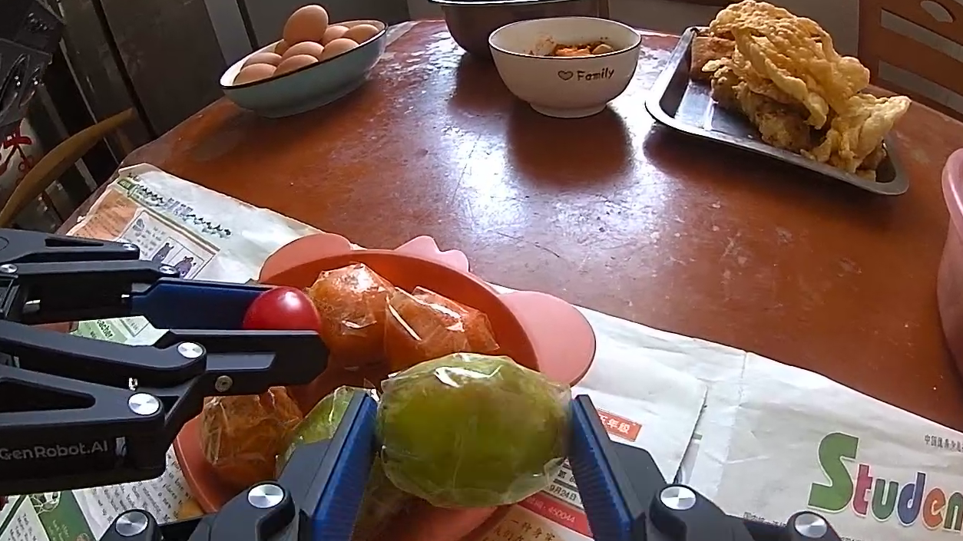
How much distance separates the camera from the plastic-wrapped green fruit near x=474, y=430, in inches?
4.0 in
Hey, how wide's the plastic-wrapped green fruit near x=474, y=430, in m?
0.046 m
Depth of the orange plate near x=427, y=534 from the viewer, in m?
0.129 m
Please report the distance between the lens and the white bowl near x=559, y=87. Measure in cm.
29.7 cm
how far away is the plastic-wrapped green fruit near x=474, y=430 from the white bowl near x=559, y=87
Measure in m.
0.266 m
